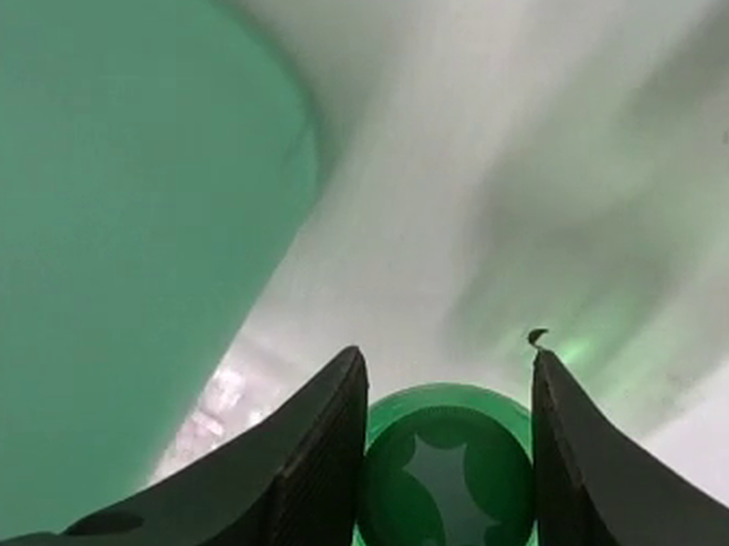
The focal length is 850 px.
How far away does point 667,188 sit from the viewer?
0.211 m

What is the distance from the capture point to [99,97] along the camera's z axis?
20.2 centimetres

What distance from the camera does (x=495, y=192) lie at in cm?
24.0

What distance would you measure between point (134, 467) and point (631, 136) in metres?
0.139

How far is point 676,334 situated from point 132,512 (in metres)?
0.206

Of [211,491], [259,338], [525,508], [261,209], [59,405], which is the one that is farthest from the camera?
[259,338]

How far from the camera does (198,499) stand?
0.283 ft

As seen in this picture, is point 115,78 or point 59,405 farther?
point 115,78

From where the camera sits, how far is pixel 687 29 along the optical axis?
0.176 m

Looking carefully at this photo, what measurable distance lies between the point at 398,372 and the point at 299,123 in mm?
138

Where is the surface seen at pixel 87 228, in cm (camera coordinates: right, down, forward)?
(-5.8, -0.9, 19.0)

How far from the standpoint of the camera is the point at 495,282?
0.271 meters

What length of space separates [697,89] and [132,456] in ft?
0.493

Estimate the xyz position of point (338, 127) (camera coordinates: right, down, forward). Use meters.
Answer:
(-0.007, -0.042, 0.247)

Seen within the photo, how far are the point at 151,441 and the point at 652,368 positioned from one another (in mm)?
161

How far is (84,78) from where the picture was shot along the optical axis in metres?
0.202

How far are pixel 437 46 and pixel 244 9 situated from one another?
55 millimetres

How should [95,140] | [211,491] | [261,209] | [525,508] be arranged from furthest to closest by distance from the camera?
1. [261,209]
2. [95,140]
3. [525,508]
4. [211,491]

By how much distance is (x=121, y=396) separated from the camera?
0.612 ft

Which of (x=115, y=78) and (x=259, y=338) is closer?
(x=115, y=78)

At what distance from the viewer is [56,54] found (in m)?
0.201

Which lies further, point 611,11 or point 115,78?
point 115,78

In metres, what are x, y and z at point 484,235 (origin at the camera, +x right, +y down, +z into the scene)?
(0.037, -0.012, 0.256)
